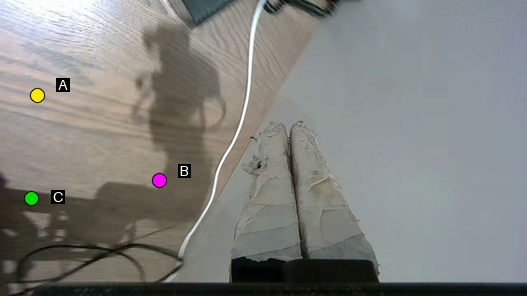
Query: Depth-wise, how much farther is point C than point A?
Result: 8.2 centimetres.
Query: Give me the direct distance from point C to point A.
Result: 22.4 centimetres.
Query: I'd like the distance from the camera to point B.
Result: 64.4 centimetres.
